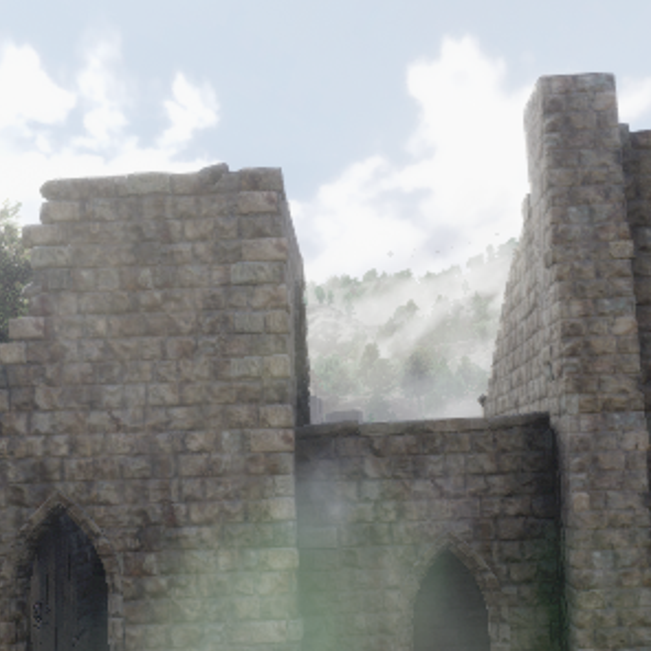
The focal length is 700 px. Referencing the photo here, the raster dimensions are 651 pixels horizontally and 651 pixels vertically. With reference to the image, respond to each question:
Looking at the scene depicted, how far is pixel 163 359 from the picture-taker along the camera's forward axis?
12486 millimetres

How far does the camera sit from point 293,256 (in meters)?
15.5

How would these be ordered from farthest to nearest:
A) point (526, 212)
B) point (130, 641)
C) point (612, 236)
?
point (526, 212) > point (612, 236) > point (130, 641)

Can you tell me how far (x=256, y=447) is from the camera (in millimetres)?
12060

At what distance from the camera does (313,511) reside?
1297 centimetres

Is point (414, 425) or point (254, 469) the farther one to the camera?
point (414, 425)

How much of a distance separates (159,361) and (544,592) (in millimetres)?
8247

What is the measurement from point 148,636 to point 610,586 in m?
7.95

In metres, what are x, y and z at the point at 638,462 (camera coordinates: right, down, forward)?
(5.37, 2.38, 11.66)

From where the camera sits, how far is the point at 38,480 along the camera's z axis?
39.9ft

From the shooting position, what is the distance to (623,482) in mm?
11615

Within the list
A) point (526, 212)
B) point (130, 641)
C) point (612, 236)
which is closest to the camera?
point (130, 641)

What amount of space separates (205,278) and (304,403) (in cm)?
457

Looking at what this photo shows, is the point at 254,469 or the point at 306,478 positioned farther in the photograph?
the point at 306,478

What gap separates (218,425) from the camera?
12.2 meters

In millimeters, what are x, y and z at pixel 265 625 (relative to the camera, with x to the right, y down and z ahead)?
(-1037, 5167, 11479)

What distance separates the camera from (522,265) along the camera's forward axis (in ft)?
53.3

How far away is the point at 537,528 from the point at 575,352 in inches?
134

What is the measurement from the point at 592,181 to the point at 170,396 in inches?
327

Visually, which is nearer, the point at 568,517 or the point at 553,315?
the point at 568,517

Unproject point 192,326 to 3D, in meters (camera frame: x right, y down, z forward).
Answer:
(-2.33, 0.10, 12.58)

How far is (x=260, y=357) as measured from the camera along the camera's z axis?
489 inches

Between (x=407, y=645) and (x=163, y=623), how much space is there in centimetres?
449
